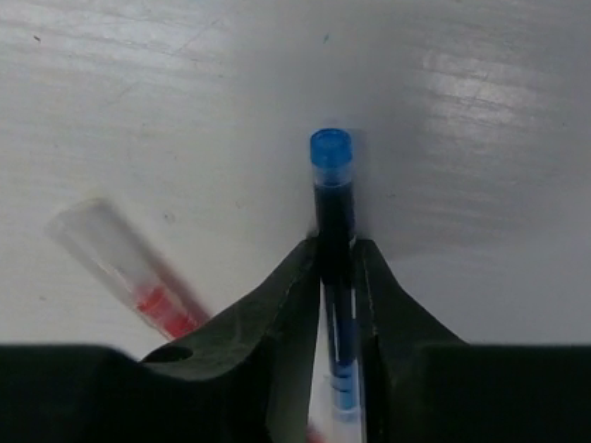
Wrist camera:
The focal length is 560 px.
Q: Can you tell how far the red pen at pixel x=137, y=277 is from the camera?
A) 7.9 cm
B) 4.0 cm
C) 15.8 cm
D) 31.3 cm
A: C) 15.8 cm
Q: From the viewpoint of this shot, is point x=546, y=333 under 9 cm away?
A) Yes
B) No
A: B) No
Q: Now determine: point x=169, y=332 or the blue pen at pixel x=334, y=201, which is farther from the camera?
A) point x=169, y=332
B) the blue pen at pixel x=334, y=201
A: A) point x=169, y=332
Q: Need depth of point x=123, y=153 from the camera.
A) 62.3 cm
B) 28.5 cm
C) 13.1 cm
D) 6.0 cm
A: C) 13.1 cm
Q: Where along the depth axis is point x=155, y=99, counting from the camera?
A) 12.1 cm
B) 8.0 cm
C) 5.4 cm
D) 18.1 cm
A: A) 12.1 cm
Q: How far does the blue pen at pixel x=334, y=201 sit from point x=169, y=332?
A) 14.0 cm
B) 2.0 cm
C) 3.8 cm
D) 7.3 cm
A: D) 7.3 cm
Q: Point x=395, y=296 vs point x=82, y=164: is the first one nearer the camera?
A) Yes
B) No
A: A) Yes
